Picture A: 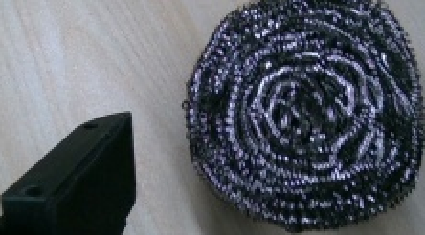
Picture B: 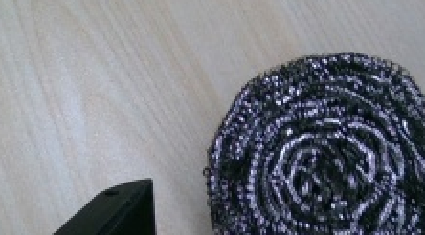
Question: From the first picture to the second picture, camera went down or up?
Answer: Up

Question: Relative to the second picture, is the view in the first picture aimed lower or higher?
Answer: Lower

